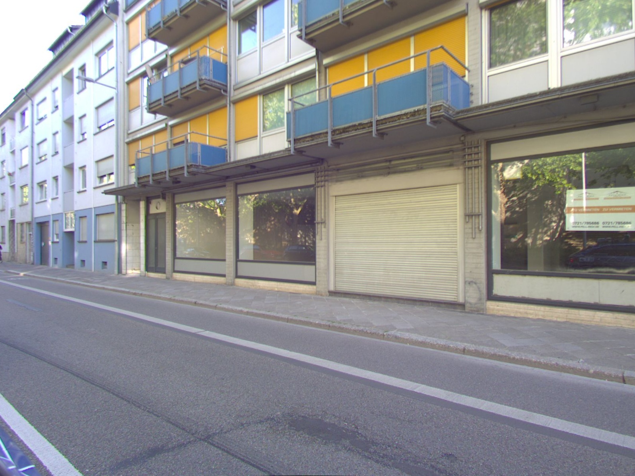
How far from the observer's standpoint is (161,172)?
13.3 m

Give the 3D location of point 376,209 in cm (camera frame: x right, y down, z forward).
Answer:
(143, -67, 956)

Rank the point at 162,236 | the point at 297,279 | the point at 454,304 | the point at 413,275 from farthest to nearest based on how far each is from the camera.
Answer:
the point at 162,236 → the point at 297,279 → the point at 413,275 → the point at 454,304

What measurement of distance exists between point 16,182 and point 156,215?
23.6 metres

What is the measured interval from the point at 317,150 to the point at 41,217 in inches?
1023

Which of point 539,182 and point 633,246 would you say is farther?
point 633,246

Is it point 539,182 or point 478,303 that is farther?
point 539,182

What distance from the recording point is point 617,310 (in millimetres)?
6589

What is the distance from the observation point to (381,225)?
9.50 metres

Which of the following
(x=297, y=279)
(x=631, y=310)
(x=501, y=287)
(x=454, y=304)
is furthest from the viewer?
(x=297, y=279)

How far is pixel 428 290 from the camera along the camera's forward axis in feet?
28.6

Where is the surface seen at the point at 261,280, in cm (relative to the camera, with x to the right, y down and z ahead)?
(-174, 128, 1226)

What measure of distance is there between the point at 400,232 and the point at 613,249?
14.2 meters

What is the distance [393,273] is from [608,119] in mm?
4848

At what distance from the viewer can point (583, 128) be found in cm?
693

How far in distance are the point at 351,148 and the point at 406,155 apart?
1.33m

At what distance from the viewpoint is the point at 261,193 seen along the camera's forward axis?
1224cm

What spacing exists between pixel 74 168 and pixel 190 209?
11390mm

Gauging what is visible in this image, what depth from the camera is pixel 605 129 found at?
670 centimetres

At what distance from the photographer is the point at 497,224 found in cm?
817

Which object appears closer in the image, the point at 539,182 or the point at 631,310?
the point at 631,310

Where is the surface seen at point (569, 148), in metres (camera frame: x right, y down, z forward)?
(4.40, -1.53, 7.02)

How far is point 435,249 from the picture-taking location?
8602 millimetres
